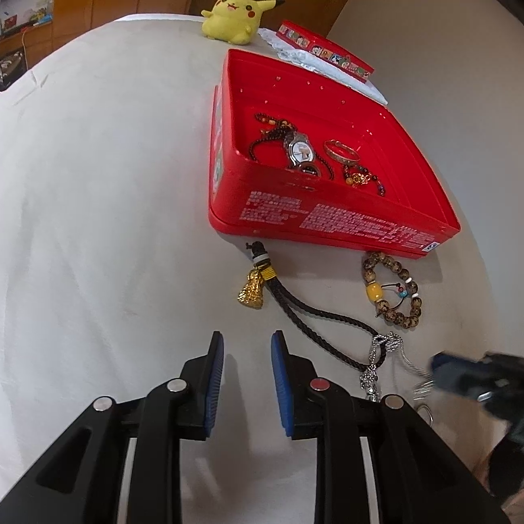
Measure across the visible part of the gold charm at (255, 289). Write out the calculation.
Physical span ≈ 2.2 cm
Edges: (247, 307), (261, 276)
Apparent span = √((261 - 247)² + (307 - 276)²) = 34 px
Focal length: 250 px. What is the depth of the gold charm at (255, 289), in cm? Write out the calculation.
Distance from the camera = focal length · physical span / apparent span = 250 · 2.2 / 34 = 16.2 cm
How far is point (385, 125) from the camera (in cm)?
27.4
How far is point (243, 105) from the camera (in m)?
0.26
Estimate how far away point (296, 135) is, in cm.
21.4
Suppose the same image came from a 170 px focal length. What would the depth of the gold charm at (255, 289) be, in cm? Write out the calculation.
Distance from the camera = focal length · physical span / apparent span = 170 · 2.2 / 34 = 11.0 cm
